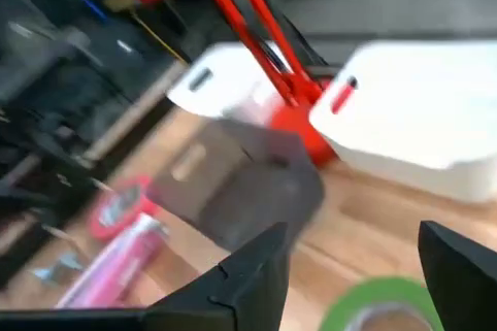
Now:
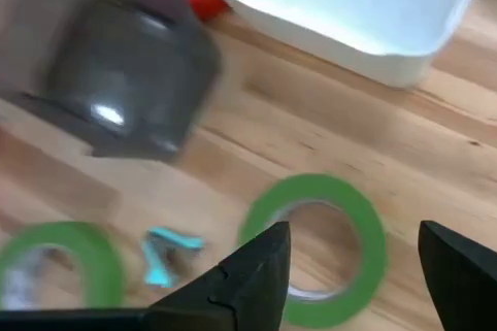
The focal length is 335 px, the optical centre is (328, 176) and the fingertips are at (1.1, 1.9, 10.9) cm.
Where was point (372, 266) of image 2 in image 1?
out of view
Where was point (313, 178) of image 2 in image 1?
[391, 282]
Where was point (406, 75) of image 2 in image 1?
[478, 188]
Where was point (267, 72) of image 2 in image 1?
[358, 198]
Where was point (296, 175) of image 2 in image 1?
[375, 279]
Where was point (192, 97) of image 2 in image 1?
[297, 217]
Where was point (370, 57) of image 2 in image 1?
[442, 173]
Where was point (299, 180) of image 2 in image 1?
[376, 284]
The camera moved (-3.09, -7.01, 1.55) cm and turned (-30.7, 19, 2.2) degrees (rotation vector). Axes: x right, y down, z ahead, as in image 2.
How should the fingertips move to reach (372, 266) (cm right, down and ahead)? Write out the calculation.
Match in image 1: out of view, so can't triangulate
Estimated depth ≈ 25.9 cm
Right of the camera = (x − centre x) × depth / focal length = (372 − 328) × 25.9 / 335 = 3.4 cm
Down from the camera = (y − centre y) × depth / focal length = (266 − 176) × 25.9 / 335 = 7.0 cm
Offset = (right, down, depth) − fingertips = (3.4, 7.0, 25.9) − (1.1, 1.9, 10.9) = (2.3, 5.1, 15.0) cm
Would closing now pinch that exact spot? no
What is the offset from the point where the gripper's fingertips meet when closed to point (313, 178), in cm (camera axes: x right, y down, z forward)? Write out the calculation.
Match in image 1: (391, 282)
Lens distortion: small
Without the rotation = (391, 282) rotated by (30.7, -19, -2.2) degrees = (276, 96)
Parallax in y = 96 − 178 = -82 px
Pixels from centre = 96 − 176 = -80 px
Depth = (focal length × move down − pixels from centre × move ahead) / parallax = (335 × (-7.01) − (-80) × 1.55) / (-82) = (-2348.35 − (-124)) / (-82) = -2224.35 / (-82) = 27.1 cm
Right of the camera = (x − centre x) × depth / focal length = (313 − 328) × 27.1 / 335 = -1.2 cm
Down from the camera = (y − centre y) × depth / focal length = (178 − 176) × 27.1 / 335 = 0.2 cm
Offset = (right, down, depth) − fingertips = (-1.2, 0.2, 27.1) − (1.1, 1.9, 10.9) = (-2.3, -1.7, 16.2) cm
Would closing now pinch that exact spot? no
